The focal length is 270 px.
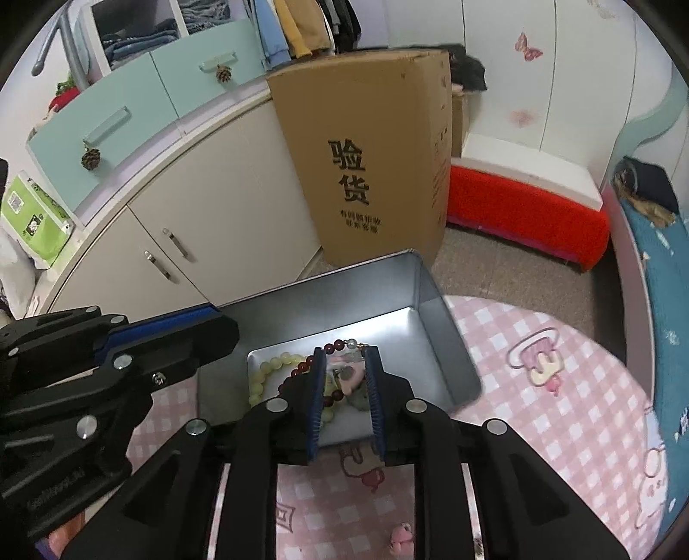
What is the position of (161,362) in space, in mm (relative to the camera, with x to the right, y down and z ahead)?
(-60, 24, 70)

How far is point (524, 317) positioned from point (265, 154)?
782mm

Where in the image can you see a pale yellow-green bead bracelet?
(263,373)

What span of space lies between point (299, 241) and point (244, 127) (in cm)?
50.2

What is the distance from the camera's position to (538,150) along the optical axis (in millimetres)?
870

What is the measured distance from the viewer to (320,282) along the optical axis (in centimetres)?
15.8

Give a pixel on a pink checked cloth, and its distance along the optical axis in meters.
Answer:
(538, 414), 0.136 meters

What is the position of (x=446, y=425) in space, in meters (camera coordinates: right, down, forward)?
(0.030, 0.040, 0.067)

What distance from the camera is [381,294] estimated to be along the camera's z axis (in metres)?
0.182

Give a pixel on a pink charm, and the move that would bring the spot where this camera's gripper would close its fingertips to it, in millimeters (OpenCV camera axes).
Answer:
[351, 379], offset (3, 23, 40)

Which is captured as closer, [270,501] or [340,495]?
[270,501]

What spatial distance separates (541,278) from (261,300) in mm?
1194

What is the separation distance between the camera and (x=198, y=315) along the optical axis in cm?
9.6

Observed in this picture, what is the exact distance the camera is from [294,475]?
0.147 metres

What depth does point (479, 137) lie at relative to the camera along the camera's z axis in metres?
0.976

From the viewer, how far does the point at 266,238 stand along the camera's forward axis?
0.854m

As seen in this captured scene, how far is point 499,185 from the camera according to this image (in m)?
0.832

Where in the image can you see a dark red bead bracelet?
[302, 368]

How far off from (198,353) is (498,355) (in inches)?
7.41

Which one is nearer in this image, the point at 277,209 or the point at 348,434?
the point at 348,434

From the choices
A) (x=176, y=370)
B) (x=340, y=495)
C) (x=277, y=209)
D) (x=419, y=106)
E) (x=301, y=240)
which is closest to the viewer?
(x=176, y=370)
